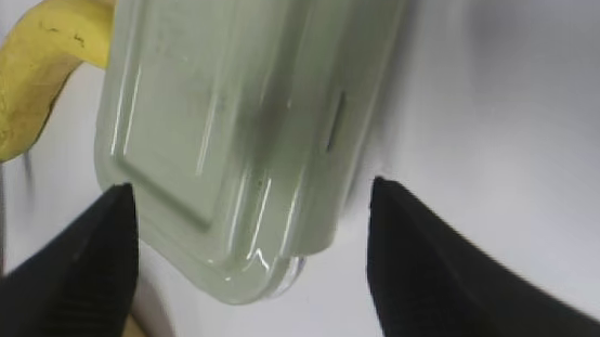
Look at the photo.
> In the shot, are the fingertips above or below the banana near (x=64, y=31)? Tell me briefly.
In the shot, the fingertips are below the banana near (x=64, y=31).
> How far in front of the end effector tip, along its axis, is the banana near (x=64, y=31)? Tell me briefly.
The axial distance from the jaws to the banana near (x=64, y=31) is 15.6 cm.
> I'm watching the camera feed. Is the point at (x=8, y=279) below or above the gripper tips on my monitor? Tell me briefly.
In the 2D image, the point at (x=8, y=279) is below the gripper tips.
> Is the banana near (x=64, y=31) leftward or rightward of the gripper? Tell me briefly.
Horizontally, the banana near (x=64, y=31) is offset from the gripper to the left.
